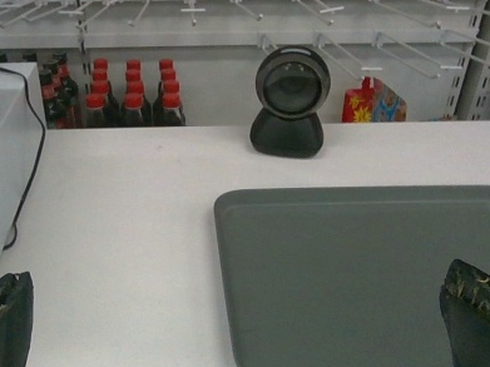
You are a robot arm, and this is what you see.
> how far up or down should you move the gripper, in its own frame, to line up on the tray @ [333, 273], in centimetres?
Shift 24.0 centimetres down.
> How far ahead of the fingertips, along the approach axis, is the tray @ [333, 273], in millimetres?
Roughly 268 millimetres ahead of the tips.
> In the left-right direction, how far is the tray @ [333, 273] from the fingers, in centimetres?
Roughly 12.3 centimetres right for the tray @ [333, 273].
